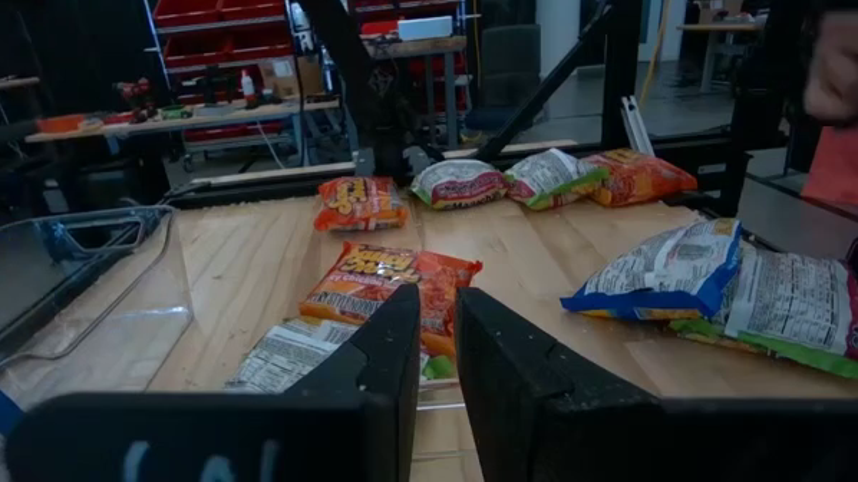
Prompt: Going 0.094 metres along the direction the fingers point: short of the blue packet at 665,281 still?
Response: Yep

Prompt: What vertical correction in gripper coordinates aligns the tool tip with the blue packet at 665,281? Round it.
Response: Down 0.10 metres

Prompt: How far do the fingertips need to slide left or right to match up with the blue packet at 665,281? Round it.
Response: Right 0.19 metres

